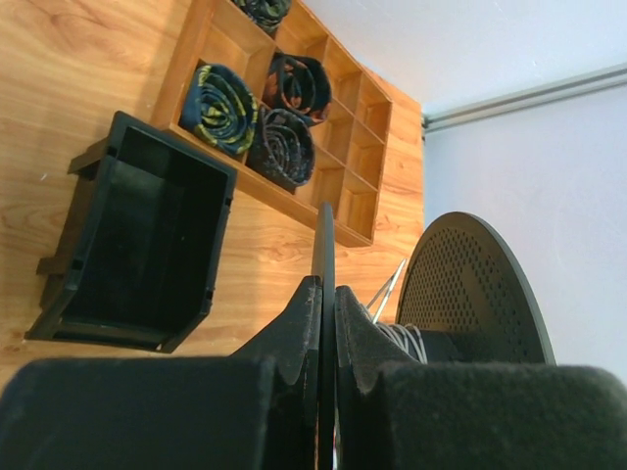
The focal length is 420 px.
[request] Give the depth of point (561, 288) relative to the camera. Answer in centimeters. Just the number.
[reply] 74.8
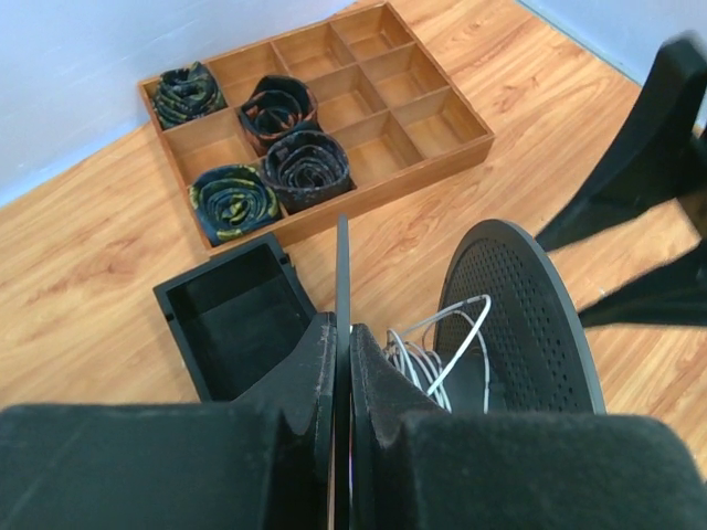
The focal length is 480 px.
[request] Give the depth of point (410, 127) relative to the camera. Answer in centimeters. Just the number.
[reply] 60.4
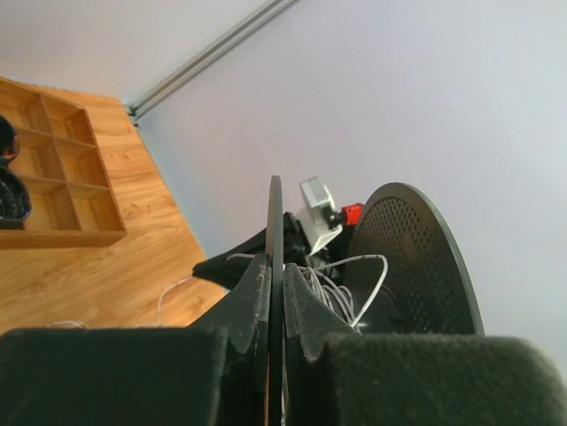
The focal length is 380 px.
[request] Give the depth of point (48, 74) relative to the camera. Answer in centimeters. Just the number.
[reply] 68.4
